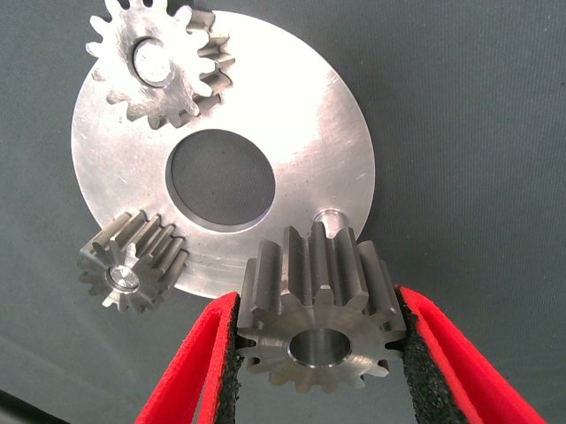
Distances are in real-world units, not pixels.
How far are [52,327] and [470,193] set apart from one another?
24.8 cm

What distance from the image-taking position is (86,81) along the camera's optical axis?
133 mm

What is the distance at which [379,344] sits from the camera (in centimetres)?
8.3

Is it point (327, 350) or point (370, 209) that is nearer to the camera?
point (327, 350)

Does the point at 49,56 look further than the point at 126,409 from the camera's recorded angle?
No

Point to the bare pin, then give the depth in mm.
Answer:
(330,215), 150 mm

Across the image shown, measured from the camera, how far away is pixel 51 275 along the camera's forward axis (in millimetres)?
190

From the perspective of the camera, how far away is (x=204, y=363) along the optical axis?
77mm

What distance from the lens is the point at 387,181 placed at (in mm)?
151

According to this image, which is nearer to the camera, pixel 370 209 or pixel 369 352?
pixel 369 352

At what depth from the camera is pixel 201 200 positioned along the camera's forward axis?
0.16 metres

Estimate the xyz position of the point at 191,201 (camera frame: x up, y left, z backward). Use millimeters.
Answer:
(8, 45, -162)

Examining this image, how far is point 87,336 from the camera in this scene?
0.693ft

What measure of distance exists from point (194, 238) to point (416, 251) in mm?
108

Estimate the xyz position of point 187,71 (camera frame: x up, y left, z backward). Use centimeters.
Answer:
(4.5, 3.0, -10.4)

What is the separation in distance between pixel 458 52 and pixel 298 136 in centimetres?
6.7

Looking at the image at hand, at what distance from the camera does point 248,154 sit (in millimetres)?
150

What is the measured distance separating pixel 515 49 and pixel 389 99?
0.154 feet
